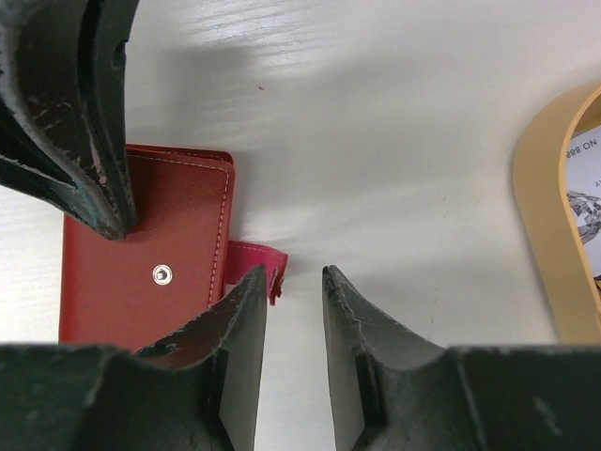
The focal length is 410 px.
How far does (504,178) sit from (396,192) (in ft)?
0.17

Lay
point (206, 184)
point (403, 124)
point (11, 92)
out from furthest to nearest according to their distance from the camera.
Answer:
point (403, 124) > point (206, 184) > point (11, 92)

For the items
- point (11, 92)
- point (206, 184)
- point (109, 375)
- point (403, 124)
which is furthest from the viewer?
point (403, 124)

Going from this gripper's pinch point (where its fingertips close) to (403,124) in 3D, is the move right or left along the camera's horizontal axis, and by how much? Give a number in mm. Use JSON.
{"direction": "right", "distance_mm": 50}

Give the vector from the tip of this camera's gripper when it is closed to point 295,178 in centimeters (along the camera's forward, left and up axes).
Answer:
(4.1, 0.0, 3.9)

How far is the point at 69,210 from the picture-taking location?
0.15 meters

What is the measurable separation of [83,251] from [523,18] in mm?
219

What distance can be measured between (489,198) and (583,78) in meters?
0.07

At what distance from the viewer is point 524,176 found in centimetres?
17.5

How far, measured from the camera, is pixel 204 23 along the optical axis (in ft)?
0.60

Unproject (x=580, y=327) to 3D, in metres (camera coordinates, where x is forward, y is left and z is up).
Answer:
(0.172, -0.119, -0.043)

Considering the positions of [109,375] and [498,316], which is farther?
[498,316]

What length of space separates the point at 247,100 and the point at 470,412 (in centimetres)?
17.5

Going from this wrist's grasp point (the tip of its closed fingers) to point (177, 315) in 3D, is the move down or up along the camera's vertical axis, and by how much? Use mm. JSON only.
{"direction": "down", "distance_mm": 21}

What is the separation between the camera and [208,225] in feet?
0.55

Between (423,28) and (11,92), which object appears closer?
(11,92)

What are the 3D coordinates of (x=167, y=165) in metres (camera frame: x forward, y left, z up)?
(0.165, 0.054, 0.024)

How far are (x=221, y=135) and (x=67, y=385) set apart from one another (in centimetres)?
16.7

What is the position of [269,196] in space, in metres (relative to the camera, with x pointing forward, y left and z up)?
(0.192, 0.015, 0.014)

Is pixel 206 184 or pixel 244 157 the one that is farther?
pixel 244 157

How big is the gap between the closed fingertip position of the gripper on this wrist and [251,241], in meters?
0.05

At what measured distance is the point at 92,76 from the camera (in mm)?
105

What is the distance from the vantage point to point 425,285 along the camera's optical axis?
0.645 ft

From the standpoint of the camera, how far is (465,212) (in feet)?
0.63

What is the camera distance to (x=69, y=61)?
9.1 centimetres

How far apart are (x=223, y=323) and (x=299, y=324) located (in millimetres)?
114

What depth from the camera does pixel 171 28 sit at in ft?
0.60
